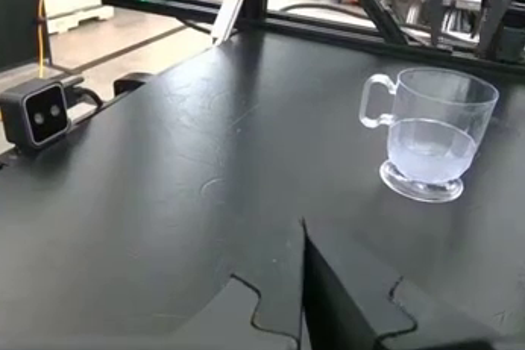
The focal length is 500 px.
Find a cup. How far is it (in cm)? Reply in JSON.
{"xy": [439, 117], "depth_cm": 35.2}
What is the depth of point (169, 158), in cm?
40.4
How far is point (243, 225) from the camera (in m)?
0.341
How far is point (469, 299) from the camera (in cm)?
29.3
